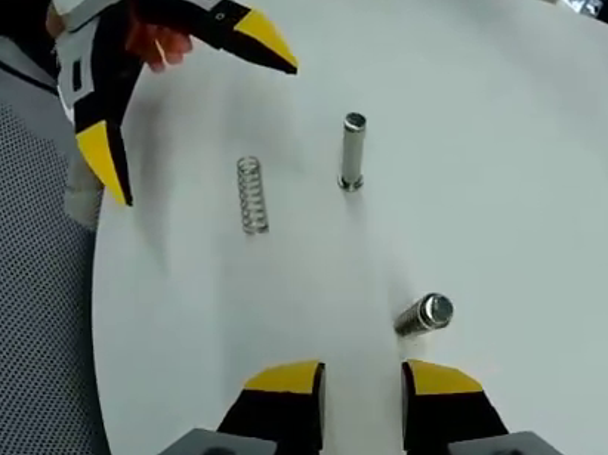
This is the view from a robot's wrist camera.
does the point at (348, 409) sit closer to the lens than the point at (153, 95) does
(yes/no) yes
Who is nearer to the camera, the point at (519, 210) or the point at (395, 377)? Answer in a sentence. Of the point at (519, 210) and the point at (395, 377), the shallower in depth is the point at (395, 377).
What is the distance between the camera and the point at (265, 164) in m? Answer in a sentence. The point at (265, 164) lies at roughly 0.219 meters from the camera.
